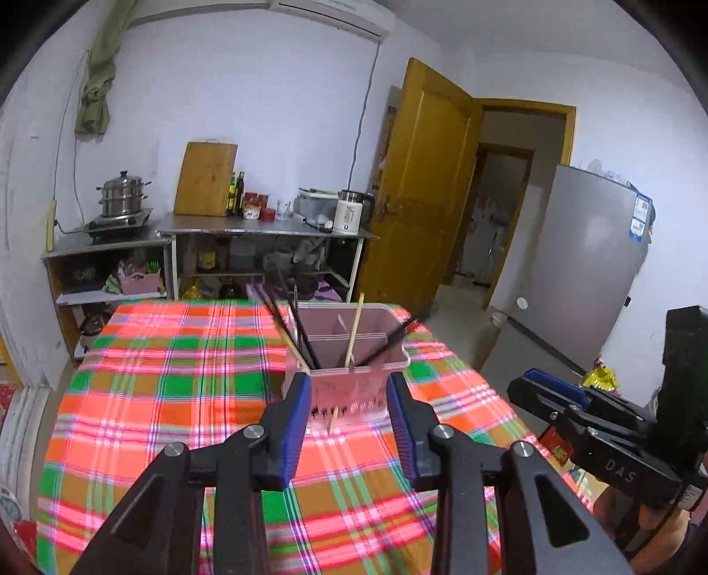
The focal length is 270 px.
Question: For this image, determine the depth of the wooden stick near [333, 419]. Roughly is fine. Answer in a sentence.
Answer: From the viewpoint of this photo, the wooden stick near [333, 419] is 0.3 meters away.

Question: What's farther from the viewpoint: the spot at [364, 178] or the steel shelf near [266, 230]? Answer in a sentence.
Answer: As for the spot at [364, 178] and the steel shelf near [266, 230], the farther away is the spot at [364, 178].

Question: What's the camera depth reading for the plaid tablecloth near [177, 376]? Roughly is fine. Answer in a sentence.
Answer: The plaid tablecloth near [177, 376] lies at roughly 0.3 meters from the camera.

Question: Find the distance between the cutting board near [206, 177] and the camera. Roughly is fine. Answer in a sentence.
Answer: The distance between the lens and the cutting board near [206, 177] is 1.3 meters.

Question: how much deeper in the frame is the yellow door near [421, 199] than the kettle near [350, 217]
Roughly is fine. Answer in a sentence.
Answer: Behind the kettle near [350, 217], at a greater camera distance, sits the yellow door near [421, 199], by 0.3 meters.

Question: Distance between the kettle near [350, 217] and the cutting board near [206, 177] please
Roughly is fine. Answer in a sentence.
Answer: The segment joining the kettle near [350, 217] and the cutting board near [206, 177] has a length of 0.9 meters.

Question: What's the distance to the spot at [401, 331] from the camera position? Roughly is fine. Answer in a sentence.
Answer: Measured from the camera, the spot at [401, 331] is 0.3 meters away.

